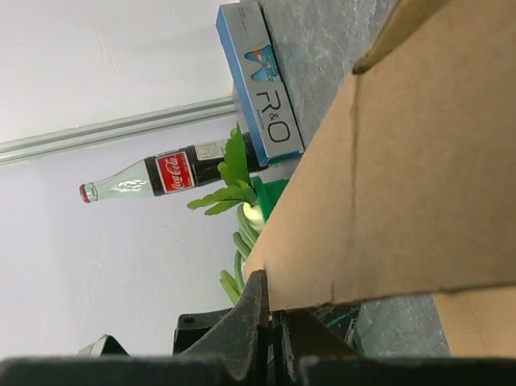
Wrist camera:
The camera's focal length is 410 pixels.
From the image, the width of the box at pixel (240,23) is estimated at 5.5 cm.
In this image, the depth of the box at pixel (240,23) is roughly 46.6 cm.
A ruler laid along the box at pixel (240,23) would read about 18.8 cm.
